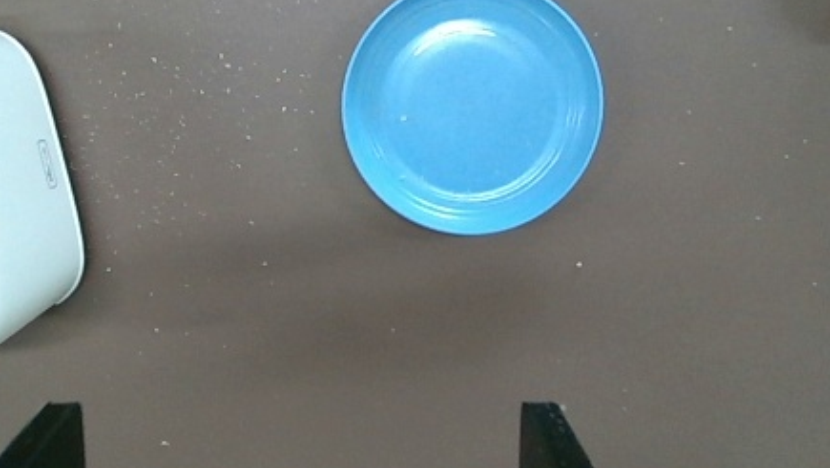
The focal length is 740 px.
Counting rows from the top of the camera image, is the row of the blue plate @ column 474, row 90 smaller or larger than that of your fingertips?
smaller
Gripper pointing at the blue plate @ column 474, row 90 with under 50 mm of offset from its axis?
no
